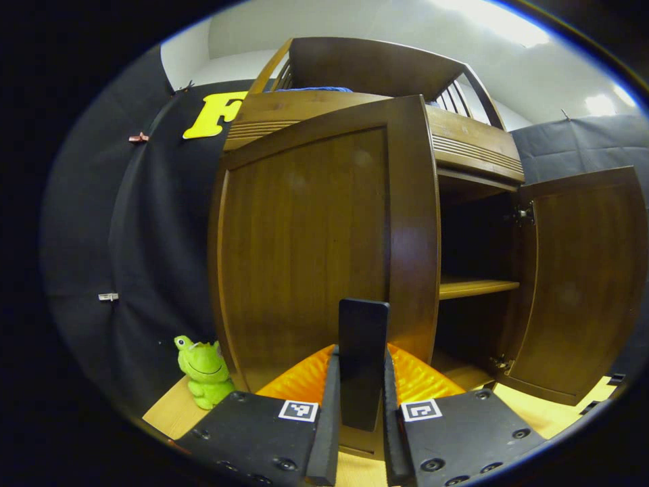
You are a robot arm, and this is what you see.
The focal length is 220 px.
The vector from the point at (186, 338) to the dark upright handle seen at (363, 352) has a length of 489 millimeters.
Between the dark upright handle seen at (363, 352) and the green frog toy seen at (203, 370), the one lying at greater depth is the green frog toy.
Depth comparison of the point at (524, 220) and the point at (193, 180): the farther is the point at (193, 180).
